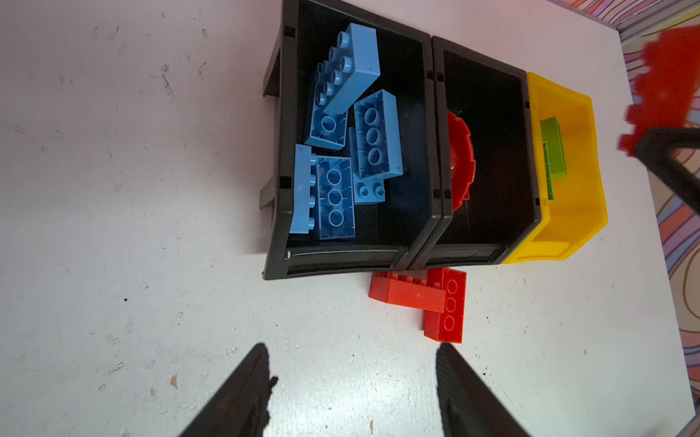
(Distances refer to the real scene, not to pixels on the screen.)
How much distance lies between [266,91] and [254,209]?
94 millimetres

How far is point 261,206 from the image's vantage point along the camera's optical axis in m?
0.227

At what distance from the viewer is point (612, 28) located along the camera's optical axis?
595 millimetres

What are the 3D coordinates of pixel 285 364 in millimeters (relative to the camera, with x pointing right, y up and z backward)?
(-50, -107, -231)

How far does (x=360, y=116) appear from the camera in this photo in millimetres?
241

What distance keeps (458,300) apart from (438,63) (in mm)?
208

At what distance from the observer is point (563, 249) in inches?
13.21

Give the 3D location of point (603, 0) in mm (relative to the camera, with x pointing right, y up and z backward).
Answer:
(488, 393, -517)

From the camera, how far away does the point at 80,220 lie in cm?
18.4

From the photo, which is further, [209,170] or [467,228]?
[467,228]

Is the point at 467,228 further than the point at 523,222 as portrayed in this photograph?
Yes

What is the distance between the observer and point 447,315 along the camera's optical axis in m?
0.280

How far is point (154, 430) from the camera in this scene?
0.194 metres

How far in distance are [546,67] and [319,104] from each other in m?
0.406

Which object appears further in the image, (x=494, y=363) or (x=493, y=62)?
(x=494, y=363)

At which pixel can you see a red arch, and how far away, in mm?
(460,162), 253 mm

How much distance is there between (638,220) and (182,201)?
705mm

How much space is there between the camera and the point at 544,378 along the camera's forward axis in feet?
1.184
